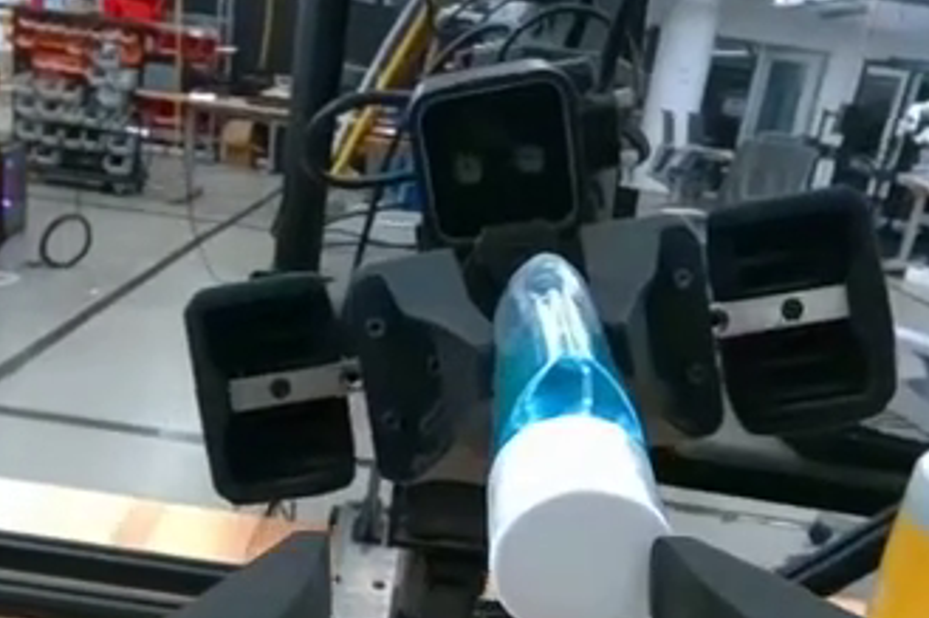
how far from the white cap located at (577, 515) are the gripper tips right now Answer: approximately 12 millimetres
